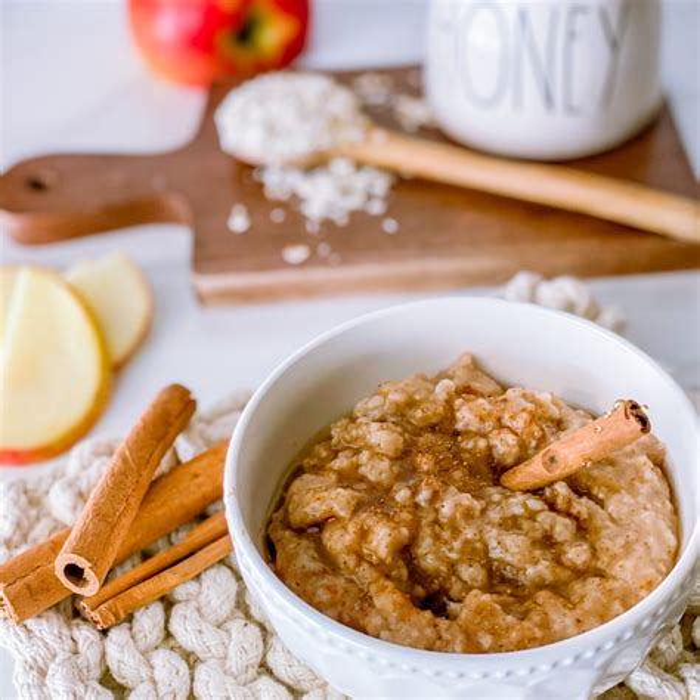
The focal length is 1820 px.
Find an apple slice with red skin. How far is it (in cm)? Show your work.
Location: (115, 302)
Opposite edges: (98, 259), (135, 352)
Span in pixels = sqrt((135 - 98)^2 + (352 - 259)^2) = 100 px
Actual span: about 3.7 cm
Depth = focal length * actual span / span in pixels = 1820 * 3.7 / 100 = 67.3 cm
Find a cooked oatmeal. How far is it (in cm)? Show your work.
Location: (464, 529)
Opposite edges: (278, 508), (677, 532)
Span in pixels = sqrt((677 - 278)^2 + (532 - 508)^2) = 400 px
Actual span: about 10.8 cm
Depth = focal length * actual span / span in pixels = 1820 * 10.8 / 400 = 49.1 cm
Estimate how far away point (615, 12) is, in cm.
66.1
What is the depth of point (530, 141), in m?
0.70
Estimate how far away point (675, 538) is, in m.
0.49
